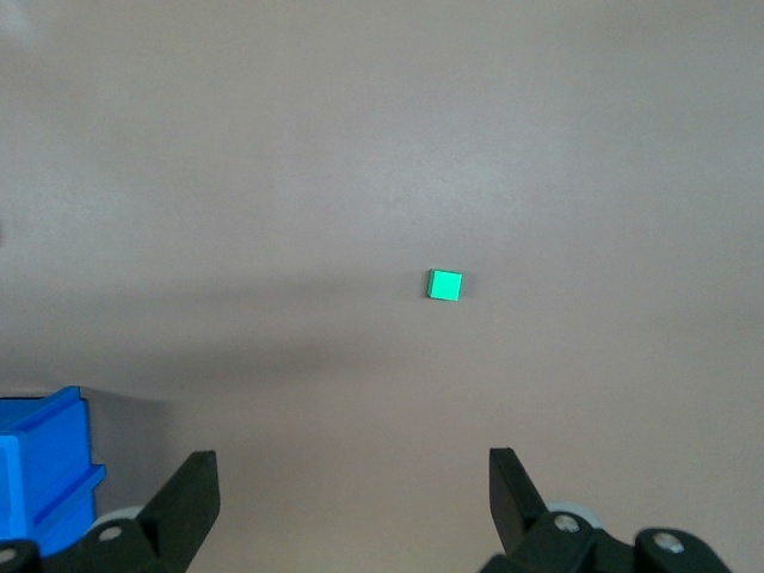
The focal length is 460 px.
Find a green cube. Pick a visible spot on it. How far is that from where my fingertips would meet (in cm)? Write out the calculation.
Where the fingertips would meet: at (354, 456), depth ~ 16.4 cm
Green cube: at (444, 281), depth ~ 59.8 cm
Forward = object depth - fingertip depth = 59.8 - 16.4 = 43.4 cm
Right of the fingertips ~ 8.8 cm
Down from the fingertips ~ -6.9 cm
Distance = sqrt(forward**2 + right**2 + down**2) = sqrt(43.4**2 + 8.8**2 + (-6.9)**2) = 44.8 cm
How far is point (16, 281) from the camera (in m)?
0.615
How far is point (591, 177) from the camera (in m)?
0.615
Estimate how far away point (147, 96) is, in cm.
58.7
